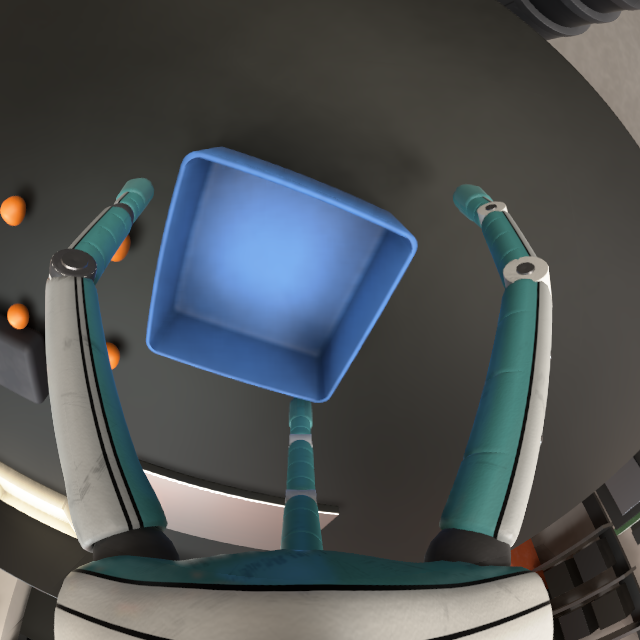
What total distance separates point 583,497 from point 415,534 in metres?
0.462

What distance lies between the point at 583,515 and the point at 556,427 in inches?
164.38

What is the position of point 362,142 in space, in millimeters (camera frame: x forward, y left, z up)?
(172, -25, 103)

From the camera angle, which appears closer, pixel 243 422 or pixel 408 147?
pixel 408 147

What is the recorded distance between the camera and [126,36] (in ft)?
0.402

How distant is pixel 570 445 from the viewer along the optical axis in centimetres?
36.9

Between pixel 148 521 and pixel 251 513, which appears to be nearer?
pixel 148 521

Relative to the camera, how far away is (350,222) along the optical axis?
195 mm

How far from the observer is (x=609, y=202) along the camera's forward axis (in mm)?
187

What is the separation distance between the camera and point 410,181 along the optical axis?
0.607 ft

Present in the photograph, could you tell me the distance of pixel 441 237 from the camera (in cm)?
20.5

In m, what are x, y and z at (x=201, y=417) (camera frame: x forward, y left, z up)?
(0.284, 0.110, -0.090)

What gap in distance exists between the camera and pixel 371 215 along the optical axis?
148 millimetres

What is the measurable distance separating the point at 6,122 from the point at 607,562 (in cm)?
418.6

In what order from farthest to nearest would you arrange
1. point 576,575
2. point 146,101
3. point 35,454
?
point 576,575 > point 35,454 > point 146,101

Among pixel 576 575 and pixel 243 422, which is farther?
pixel 576 575

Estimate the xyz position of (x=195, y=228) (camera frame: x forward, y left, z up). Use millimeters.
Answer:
(191, 77, 57)

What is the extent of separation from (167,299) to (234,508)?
0.974 ft

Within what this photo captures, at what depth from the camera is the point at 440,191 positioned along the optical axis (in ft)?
0.618

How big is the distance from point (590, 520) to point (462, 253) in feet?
14.570

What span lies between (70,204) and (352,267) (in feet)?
0.667

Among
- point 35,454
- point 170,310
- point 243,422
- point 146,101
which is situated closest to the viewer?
point 146,101

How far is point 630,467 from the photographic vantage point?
1.369 meters
